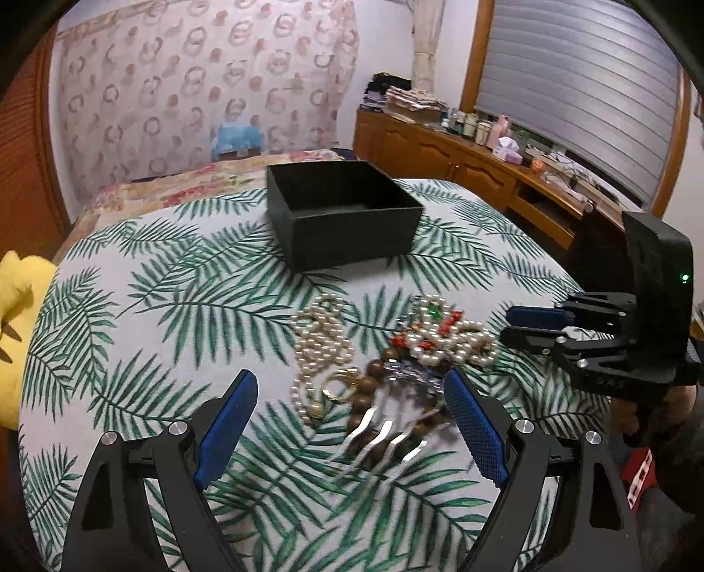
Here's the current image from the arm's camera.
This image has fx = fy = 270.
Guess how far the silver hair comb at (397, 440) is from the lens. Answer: It's 13.1 cm away.
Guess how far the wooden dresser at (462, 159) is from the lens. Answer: It's 124.5 cm away.
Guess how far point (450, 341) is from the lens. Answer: It's 18.3 cm away.
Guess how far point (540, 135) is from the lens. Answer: It's 114.9 cm away.
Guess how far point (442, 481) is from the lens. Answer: It's 13.0 cm away.
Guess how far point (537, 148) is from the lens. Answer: It's 119.6 cm away.
